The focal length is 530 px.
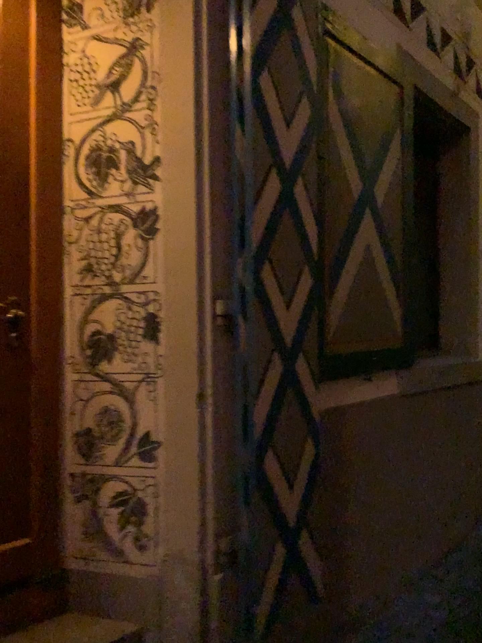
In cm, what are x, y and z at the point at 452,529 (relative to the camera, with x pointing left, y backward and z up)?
(-125, -315, -127)

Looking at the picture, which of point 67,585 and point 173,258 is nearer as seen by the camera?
point 173,258

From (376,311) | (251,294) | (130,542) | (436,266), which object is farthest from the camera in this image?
(436,266)

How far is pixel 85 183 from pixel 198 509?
1188mm

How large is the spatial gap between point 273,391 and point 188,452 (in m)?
0.33

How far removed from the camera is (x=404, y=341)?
2.71 meters

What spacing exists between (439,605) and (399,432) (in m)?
0.81

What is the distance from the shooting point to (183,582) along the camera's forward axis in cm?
172

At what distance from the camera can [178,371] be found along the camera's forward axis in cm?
172

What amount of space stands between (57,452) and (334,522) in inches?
44.6

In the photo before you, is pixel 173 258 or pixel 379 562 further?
pixel 379 562

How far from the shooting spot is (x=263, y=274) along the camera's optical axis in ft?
5.56

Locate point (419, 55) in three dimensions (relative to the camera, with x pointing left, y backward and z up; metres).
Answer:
(-0.99, -2.94, 1.43)

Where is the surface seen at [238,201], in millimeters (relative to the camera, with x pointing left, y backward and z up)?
(5, -1680, 358)

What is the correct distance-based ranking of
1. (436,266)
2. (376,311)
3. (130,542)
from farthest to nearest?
(436,266) → (376,311) → (130,542)

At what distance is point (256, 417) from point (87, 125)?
1.19 m

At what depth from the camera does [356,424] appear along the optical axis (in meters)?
2.33

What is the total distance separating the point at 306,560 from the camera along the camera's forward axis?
73.8 inches

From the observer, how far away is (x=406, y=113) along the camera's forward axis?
9.19ft

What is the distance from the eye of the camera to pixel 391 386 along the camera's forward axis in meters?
2.57

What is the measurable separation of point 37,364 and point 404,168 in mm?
2005

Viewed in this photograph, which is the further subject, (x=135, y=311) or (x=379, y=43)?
(x=379, y=43)

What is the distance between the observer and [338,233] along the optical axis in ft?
7.27
